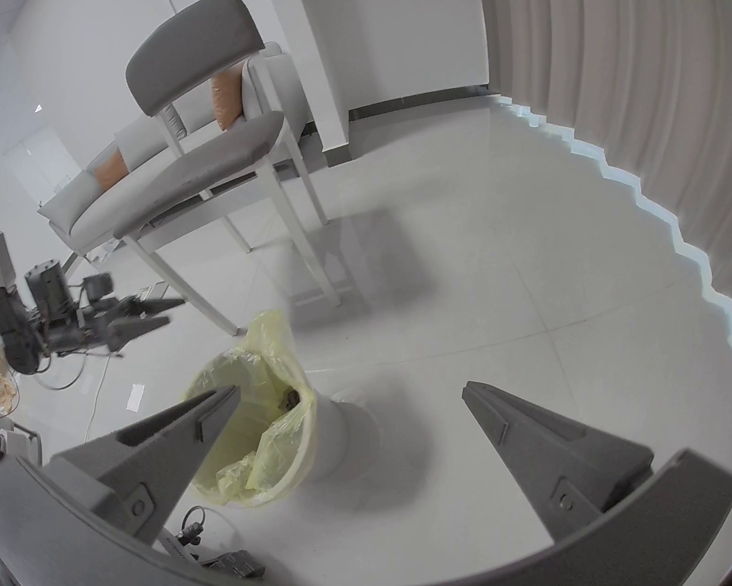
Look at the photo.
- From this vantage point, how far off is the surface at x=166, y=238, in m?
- 0.381 metres
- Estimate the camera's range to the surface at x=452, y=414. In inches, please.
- 17.3 inches
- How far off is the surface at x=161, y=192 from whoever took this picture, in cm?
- 31.2 centimetres
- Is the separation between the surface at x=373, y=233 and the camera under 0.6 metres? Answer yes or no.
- No
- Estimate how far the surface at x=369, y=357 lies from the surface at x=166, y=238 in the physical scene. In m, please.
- 0.501 metres
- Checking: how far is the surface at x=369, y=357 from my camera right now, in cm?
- 54.6 centimetres
